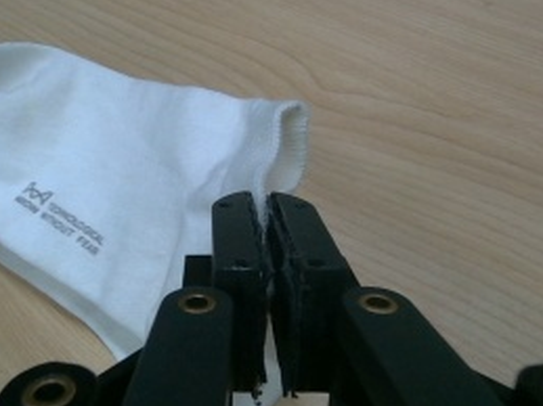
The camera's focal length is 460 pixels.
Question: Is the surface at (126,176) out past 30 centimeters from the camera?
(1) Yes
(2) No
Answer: 2

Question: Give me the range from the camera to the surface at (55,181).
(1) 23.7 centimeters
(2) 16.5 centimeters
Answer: 2

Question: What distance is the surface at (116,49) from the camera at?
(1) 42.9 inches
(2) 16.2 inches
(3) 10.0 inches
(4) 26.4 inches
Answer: 3

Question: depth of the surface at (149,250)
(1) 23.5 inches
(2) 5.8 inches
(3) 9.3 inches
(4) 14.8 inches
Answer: 2

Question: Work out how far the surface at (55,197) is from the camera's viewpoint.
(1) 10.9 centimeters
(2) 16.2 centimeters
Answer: 2

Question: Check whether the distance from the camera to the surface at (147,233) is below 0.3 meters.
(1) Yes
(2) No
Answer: 1

